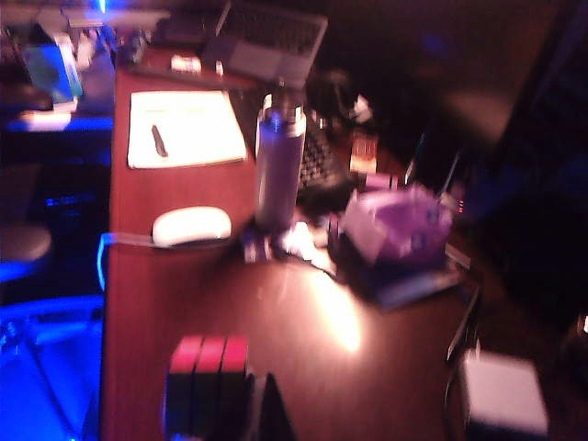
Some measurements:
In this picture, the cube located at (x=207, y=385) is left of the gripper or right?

Left

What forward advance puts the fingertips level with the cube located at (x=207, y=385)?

0.136 m

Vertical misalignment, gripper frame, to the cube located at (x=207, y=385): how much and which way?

Down 0.184 m

